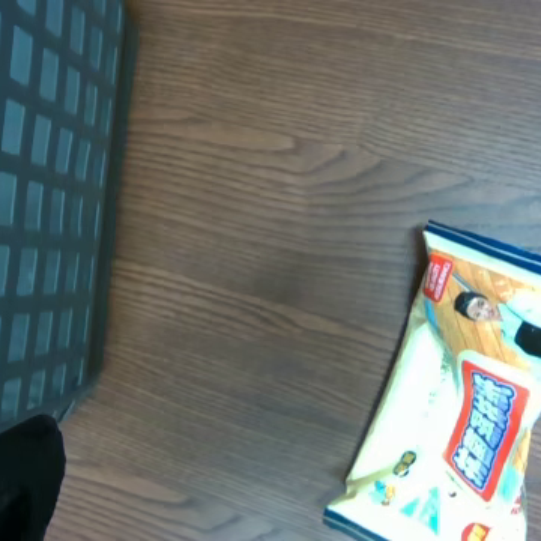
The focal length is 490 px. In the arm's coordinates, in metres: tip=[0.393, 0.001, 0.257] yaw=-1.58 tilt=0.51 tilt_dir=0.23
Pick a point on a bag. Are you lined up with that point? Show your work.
Bag: pixel (520, 328)
Going straight down, the gripper lands at: (356, 333)
Error right in the picture ≈ 0.101 m
Error up in the picture ≈ 0.009 m
Picture right, in the arm's axes = (cos(yaw), sin(yaw)) = (cos(-1.58), sin(-1.58)) = (-0.009, -1.000)
Picture up, in the arm's axes = (-sin(yaw), cos(yaw)) = (1.000, -0.009)
Move = error right × picture right + error up × picture up = 0.101 × (-0.009, -1.000) + 0.009 × (1.000, -0.009) = (0.008, -0.101) m
New position = tip + move = (0.393, 0.001) + (0.008, -0.101) = (0.401, -0.100) m
Length of the move = √(0.008² + (-0.101)²) = 0.101 m
Lined up (within 0.02 m)? 0.101 ≥ 0.02, so no
